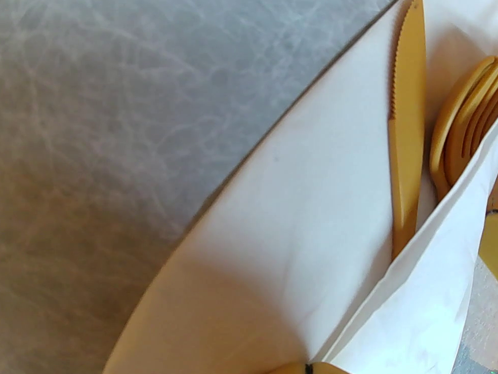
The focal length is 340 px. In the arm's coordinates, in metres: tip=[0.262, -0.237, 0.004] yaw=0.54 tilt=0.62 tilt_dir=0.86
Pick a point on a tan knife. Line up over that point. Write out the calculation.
Tan knife: at (408, 124)
Going straight down, the gripper lands at: (281, 358)
Error right in the picture ≈ 0.035 m
Error up in the picture ≈ 0.066 m
Picture right, in the arm's axes = (cos(yaw), sin(yaw)) = (cos(0.54), sin(0.54)) = (0.858, 0.514)
Picture up, in the arm's axes = (-sin(yaw), cos(yaw)) = (-0.514, 0.858)
Move = error right × picture right + error up × picture up = 0.035 × (0.858, 0.514) + 0.066 × (-0.514, 0.858) = (-0.004, 0.075) m
Target = tip + move = (0.262, -0.237) + (-0.004, 0.075) = (0.258, -0.162) m
Distance to move = √((-0.004)² + 0.075²) = 0.075 m
Already lined up (within 0.02 m)? 0.075 ≥ 0.02, so no
